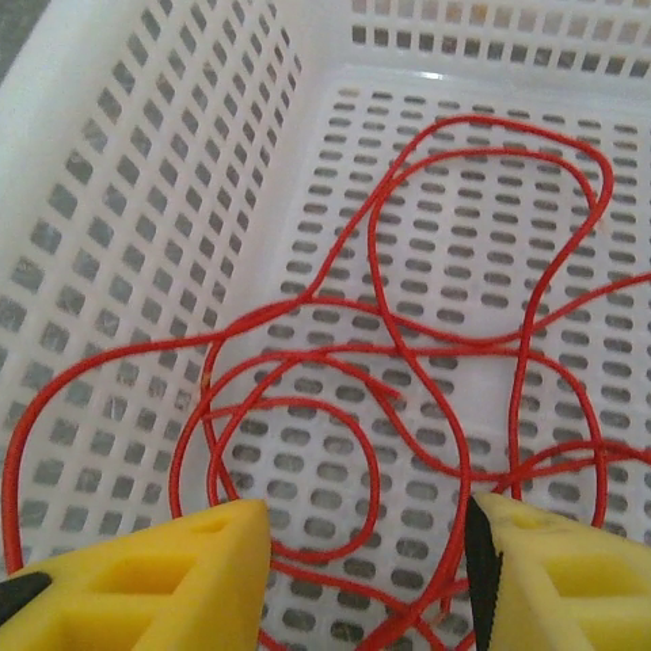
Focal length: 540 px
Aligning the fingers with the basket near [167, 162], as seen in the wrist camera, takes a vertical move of 46 millimetres up.
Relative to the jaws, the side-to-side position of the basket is 62 millimetres left.
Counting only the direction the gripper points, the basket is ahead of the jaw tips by 103 millimetres.
